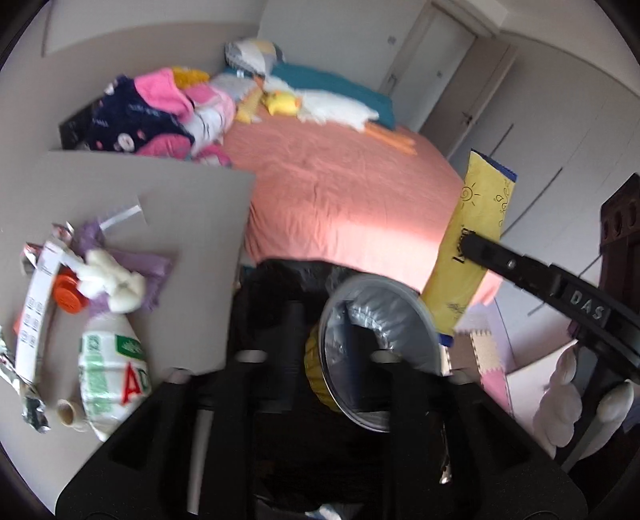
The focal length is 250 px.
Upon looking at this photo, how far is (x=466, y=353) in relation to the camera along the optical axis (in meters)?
1.231

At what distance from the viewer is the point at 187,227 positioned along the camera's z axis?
26.4 centimetres

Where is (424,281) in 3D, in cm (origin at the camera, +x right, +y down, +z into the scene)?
(49.0, 12.6, 110.2)

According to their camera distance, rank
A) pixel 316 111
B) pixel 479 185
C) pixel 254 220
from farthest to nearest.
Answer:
pixel 316 111
pixel 254 220
pixel 479 185

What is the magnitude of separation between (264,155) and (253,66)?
96.7 centimetres

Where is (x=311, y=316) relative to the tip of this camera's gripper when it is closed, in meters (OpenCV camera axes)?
(-0.020, 0.089, 0.351)

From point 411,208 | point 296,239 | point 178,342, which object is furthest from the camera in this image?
point 411,208

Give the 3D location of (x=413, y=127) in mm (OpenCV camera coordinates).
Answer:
(1612, -2230, 3719)

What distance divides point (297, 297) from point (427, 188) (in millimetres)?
1132

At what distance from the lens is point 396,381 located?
6.7cm

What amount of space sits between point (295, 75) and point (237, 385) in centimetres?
185.8

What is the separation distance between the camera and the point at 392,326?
0.475 feet

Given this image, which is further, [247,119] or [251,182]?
[247,119]

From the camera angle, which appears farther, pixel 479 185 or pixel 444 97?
pixel 444 97

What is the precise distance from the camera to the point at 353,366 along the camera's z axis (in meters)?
0.075

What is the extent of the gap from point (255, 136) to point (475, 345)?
5.693ft

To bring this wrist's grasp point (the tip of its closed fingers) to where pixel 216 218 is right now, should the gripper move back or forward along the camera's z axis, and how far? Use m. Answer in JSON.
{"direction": "forward", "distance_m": 0.157}

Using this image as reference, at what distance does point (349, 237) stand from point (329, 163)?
1.237ft

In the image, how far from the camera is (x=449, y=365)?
1136mm

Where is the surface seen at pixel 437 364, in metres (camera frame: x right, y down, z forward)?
(0.065, 0.061, 0.117)

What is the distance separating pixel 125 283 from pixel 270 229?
0.680m

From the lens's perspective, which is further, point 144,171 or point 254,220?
point 254,220

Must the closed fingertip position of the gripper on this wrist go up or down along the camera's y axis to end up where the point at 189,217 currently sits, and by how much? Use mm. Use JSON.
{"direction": "up", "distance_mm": 80}

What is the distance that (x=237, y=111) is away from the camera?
3.275ft

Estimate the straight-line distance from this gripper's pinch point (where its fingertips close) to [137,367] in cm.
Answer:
15.7

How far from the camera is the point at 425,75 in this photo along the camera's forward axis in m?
2.998

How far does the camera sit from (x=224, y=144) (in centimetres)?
84.6
